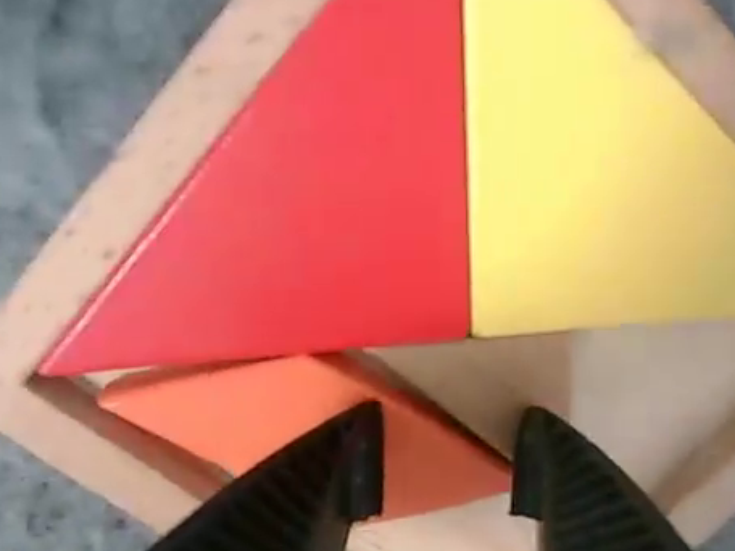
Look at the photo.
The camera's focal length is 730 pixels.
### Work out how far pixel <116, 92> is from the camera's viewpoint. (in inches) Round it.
Around 5 inches.

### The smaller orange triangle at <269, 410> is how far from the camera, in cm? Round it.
Around 13 centimeters.

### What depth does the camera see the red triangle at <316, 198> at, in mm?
Around 111 millimeters.

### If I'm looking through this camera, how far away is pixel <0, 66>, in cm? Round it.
Around 11 centimeters.

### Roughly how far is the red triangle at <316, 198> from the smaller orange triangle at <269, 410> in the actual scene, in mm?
Around 39 millimeters.

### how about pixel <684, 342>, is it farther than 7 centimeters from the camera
Yes.

